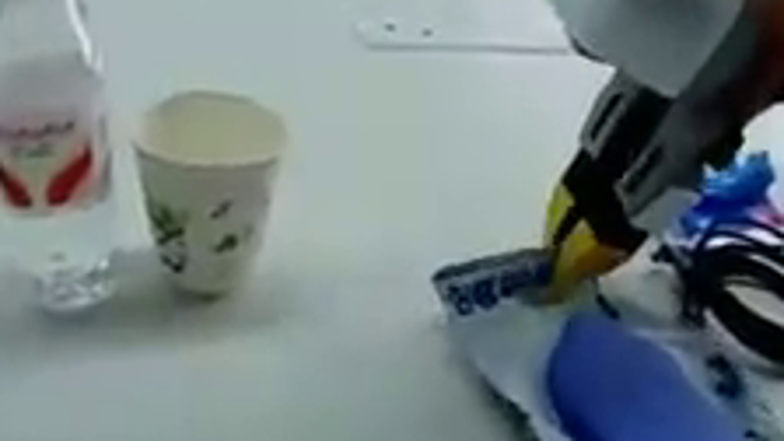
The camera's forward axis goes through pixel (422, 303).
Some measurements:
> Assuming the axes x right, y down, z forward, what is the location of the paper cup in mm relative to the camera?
[-83, -43, 302]
